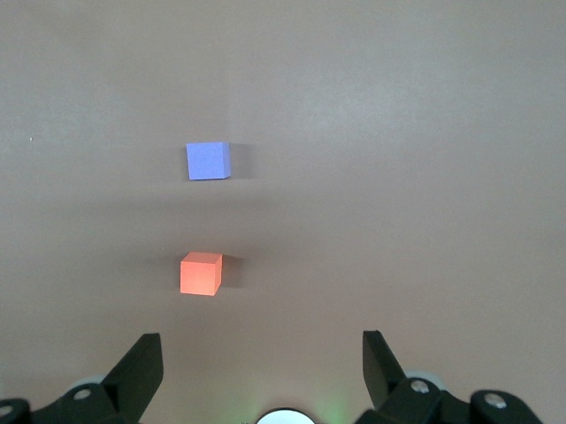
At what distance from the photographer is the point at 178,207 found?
2.109ft

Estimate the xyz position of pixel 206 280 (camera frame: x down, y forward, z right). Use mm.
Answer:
(119, 607, -140)

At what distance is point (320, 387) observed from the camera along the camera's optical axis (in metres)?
0.71

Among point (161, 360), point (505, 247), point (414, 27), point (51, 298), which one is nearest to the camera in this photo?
point (161, 360)

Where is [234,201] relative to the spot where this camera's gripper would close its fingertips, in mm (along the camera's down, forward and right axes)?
(-81, 473, -83)

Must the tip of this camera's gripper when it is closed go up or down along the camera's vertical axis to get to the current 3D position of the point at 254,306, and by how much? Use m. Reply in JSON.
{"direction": "down", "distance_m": 0.124}

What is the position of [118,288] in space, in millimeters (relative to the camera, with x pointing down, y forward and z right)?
(151, 682, -335)

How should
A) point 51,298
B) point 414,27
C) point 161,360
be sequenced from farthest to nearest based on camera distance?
point 51,298 → point 414,27 → point 161,360

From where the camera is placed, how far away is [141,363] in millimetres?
128

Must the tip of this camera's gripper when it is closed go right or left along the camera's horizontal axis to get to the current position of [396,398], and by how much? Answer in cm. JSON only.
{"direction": "right", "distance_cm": 4.4}

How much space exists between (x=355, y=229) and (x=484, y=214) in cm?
23.5

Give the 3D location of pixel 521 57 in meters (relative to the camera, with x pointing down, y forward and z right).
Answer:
(-0.261, 0.567, 0.395)

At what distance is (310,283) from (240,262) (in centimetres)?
14.1

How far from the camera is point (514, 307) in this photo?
659 millimetres

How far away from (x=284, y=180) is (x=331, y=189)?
0.09 m

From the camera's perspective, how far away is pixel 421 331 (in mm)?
677

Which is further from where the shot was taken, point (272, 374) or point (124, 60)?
point (272, 374)

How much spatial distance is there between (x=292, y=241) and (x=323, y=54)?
335mm

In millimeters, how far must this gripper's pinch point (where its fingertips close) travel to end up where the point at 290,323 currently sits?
545

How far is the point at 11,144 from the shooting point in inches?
24.78

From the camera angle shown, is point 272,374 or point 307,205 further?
point 272,374

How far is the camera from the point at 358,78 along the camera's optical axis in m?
0.58

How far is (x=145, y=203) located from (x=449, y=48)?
0.60 metres

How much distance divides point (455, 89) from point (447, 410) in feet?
1.98

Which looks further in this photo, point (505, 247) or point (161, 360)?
point (505, 247)

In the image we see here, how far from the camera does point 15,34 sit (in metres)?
0.59

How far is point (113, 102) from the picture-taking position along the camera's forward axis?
60.7cm
